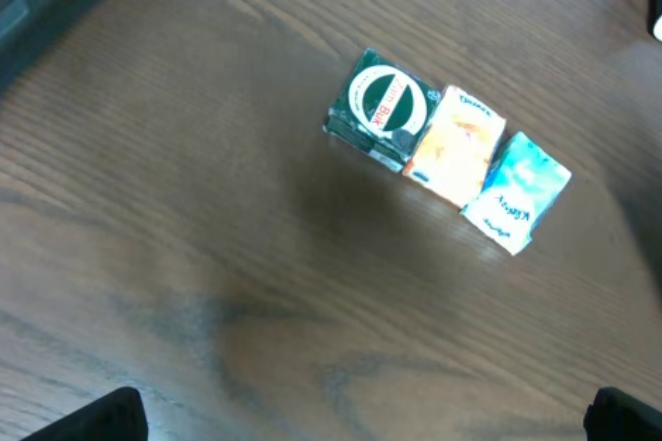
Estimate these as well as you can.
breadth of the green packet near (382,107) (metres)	0.060
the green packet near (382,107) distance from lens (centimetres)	30.6
